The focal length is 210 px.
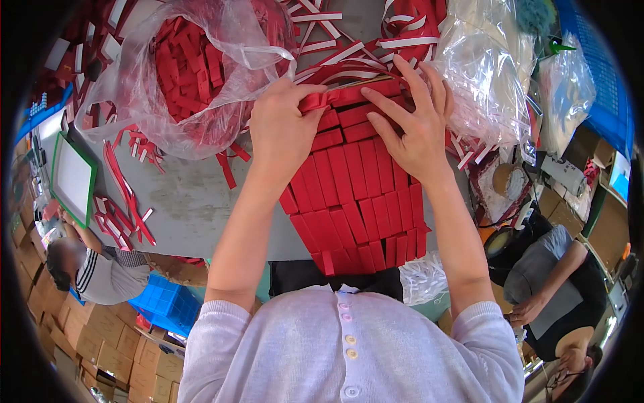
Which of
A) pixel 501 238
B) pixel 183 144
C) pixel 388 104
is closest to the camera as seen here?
pixel 388 104

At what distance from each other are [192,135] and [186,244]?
381 mm

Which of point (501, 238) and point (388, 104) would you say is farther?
point (501, 238)

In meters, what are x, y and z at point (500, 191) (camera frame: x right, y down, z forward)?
(0.415, -0.036, 0.383)

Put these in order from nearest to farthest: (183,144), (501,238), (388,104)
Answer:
(388,104)
(183,144)
(501,238)

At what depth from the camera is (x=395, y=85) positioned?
22.3 centimetres

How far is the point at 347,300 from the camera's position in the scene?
0.266m

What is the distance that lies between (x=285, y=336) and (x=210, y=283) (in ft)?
0.458

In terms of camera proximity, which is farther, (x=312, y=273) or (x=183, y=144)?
(x=312, y=273)

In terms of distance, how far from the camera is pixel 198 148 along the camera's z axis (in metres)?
0.253

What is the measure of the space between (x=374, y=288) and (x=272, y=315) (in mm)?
225

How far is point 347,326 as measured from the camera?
21.5 cm

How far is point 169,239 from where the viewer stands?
478 millimetres

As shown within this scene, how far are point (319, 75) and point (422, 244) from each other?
13.97 inches

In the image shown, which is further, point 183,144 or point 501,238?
point 501,238

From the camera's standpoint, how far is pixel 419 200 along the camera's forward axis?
325mm

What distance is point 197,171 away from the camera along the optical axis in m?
0.368

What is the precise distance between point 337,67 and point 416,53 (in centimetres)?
11.1

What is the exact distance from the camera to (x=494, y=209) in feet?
1.370

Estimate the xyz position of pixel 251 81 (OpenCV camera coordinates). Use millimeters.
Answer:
(-100, -157, 216)

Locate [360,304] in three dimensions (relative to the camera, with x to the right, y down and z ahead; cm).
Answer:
(4.0, 13.2, 25.3)

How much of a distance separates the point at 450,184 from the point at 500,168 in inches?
10.89

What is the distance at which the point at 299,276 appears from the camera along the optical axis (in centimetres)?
44.1
